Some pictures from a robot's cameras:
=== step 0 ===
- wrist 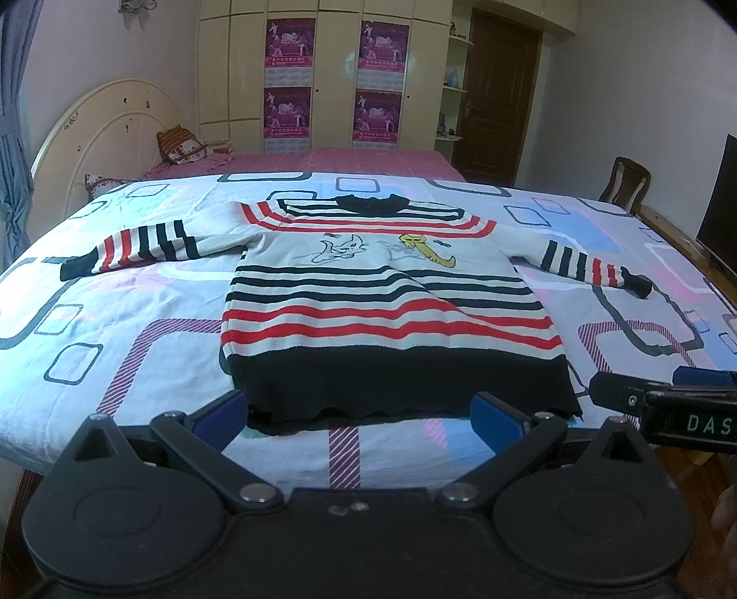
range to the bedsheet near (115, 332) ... 34.9 centimetres
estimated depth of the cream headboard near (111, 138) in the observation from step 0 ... 110.5 centimetres
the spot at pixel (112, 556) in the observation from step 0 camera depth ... 3.6 centimetres
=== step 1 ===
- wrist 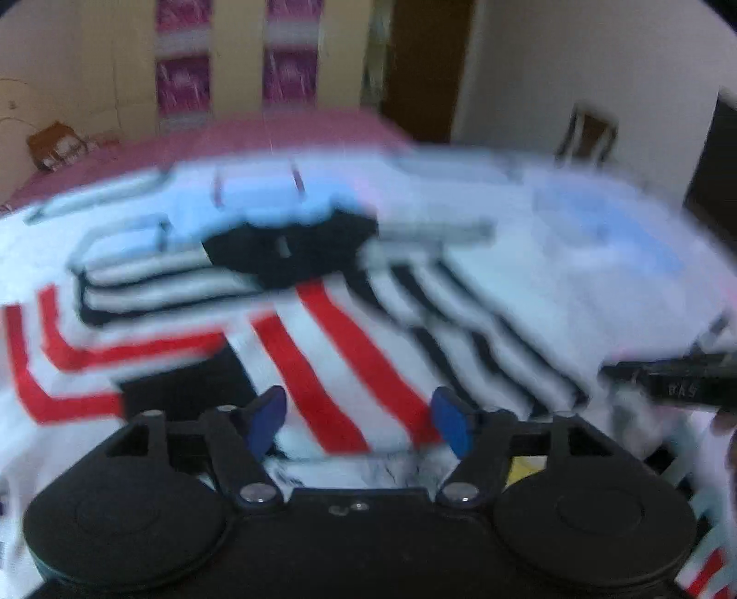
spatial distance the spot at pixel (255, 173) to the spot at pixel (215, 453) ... 40.3 centimetres
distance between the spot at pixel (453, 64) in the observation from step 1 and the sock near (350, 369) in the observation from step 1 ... 333.8 centimetres
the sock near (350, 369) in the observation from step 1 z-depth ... 19.8 centimetres
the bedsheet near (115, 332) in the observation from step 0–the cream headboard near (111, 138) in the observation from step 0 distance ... 140.2 centimetres
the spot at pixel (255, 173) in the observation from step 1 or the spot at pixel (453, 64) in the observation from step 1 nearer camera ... the spot at pixel (255, 173) in the observation from step 1
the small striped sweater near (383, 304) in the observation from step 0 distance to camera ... 43.3 centimetres
